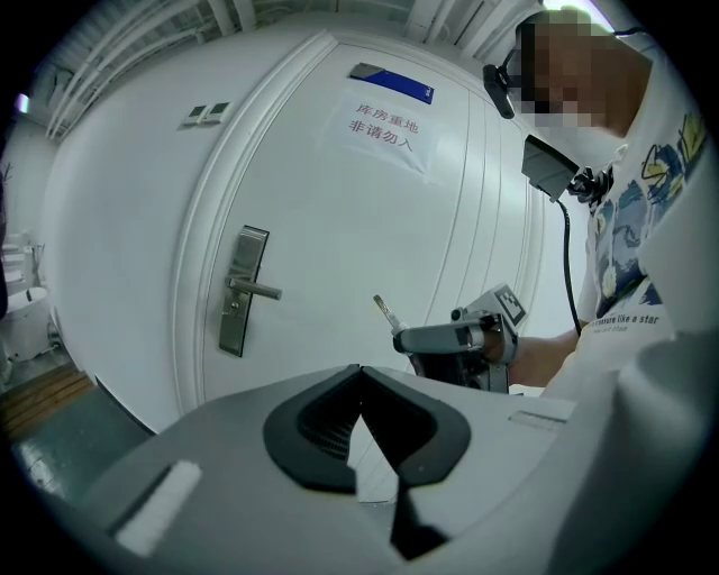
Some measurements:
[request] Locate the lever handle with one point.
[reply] (255, 291)
